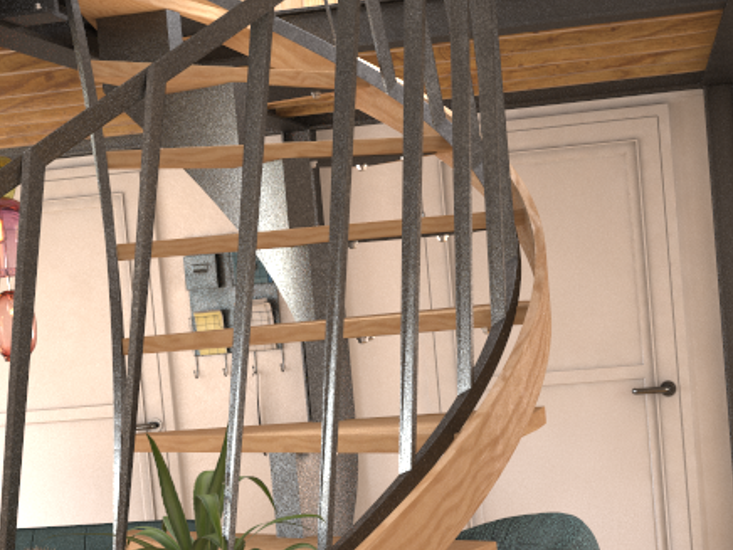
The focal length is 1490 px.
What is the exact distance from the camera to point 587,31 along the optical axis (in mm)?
5149

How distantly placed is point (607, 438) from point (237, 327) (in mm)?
4408

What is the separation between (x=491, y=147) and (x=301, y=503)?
88cm

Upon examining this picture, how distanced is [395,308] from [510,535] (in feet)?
9.27

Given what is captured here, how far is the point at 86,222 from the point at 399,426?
14.3 feet

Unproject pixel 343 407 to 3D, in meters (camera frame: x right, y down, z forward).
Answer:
(-0.05, 0.31, 3.44)

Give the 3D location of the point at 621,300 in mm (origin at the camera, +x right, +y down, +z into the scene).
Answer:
(1163, 117, 6802)

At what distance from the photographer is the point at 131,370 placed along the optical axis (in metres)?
2.57

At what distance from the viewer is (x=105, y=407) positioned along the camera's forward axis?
7.27 metres

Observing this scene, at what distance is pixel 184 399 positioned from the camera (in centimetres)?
722

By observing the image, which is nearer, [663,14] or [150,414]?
[663,14]

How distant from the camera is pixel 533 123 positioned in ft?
22.5

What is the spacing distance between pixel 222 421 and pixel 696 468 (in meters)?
2.25

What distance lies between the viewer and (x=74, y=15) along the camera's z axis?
366cm

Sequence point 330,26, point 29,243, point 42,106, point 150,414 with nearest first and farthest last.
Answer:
point 29,243 < point 330,26 < point 42,106 < point 150,414

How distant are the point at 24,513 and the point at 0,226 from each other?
10.2ft

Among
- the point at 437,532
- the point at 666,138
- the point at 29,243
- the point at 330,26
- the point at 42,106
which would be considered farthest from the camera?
the point at 666,138

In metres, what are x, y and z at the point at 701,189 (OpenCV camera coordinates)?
(1.51, -0.38, 6.74)

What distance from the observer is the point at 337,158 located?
281 centimetres

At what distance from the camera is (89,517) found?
731 cm

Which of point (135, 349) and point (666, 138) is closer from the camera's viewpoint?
point (135, 349)

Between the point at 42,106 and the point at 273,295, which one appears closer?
the point at 42,106

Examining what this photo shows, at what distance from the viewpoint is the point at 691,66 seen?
623cm
